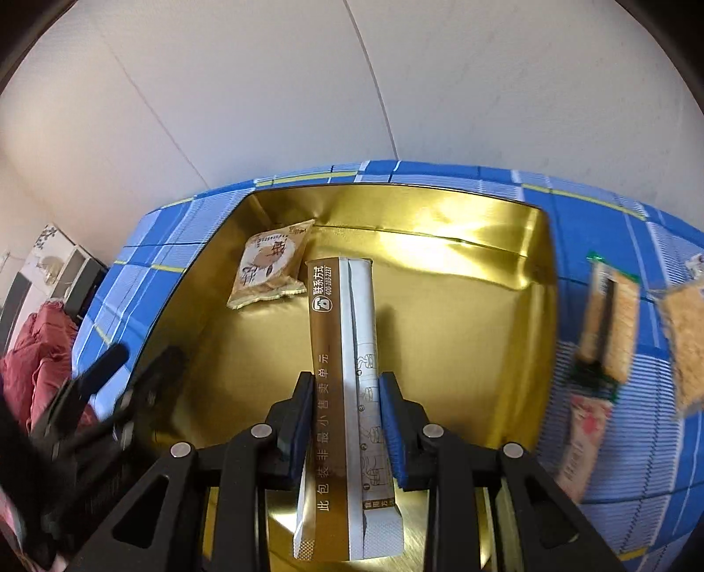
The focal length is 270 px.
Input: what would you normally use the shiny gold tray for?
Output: holding or carrying items
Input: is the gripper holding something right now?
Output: Yes, it has a long packet between its jaws.
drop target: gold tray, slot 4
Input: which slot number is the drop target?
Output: slot 4
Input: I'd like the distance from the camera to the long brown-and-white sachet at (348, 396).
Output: 111mm
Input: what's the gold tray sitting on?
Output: a blue checked cloth
